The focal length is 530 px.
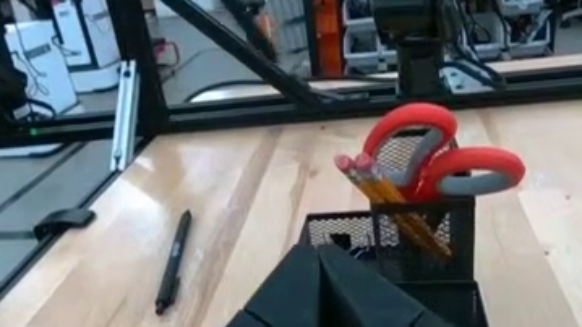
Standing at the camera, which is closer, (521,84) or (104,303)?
(104,303)

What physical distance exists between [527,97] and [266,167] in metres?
0.32

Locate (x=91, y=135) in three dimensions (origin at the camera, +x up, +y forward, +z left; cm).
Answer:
(4.0, 74.0, 28.6)

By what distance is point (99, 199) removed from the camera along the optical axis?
0.56 metres

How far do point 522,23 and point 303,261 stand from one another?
2271 millimetres

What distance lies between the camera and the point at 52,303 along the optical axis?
0.40 meters

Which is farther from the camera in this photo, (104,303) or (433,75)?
(433,75)

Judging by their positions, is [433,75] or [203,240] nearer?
[203,240]

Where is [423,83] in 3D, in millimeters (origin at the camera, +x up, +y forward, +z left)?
(98, 657, -162)

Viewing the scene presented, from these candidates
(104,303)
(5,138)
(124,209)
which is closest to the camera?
(104,303)

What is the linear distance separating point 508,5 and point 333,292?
7.291 ft

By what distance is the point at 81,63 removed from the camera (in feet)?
12.02

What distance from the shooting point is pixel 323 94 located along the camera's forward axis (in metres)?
0.68

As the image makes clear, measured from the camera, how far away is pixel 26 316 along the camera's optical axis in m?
0.39

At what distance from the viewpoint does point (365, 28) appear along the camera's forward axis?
8.701 ft

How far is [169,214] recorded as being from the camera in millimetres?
504

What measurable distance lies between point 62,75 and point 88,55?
225 mm

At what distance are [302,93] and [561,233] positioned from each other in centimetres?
36.7

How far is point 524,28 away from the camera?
2100mm

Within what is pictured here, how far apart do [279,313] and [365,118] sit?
1.966 feet

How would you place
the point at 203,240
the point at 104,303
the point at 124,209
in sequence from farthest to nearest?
the point at 124,209 → the point at 203,240 → the point at 104,303

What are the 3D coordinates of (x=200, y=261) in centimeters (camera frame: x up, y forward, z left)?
(-8.0, 42.4, 7.4)

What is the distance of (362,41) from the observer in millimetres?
2684
